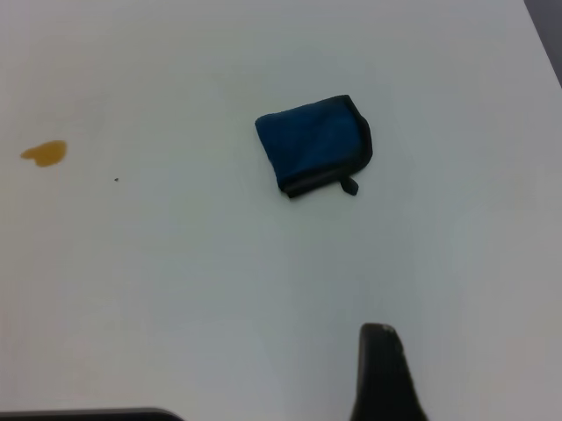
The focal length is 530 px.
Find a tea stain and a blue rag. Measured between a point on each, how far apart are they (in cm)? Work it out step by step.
Tea stain: at (45, 153), depth ≈ 60.5 cm
Blue rag: at (314, 145), depth ≈ 57.1 cm
Gap in the image plane ≈ 30.1 cm
Depth gap = 60.5 - 57.1 = 3.4 cm
Total distance = √(gap in the image plane² + depth gap²) = √(30.1² + 3.4²) = 30.3 cm
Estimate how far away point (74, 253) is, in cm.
53.6
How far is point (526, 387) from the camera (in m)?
0.447
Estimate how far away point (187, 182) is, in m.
0.574
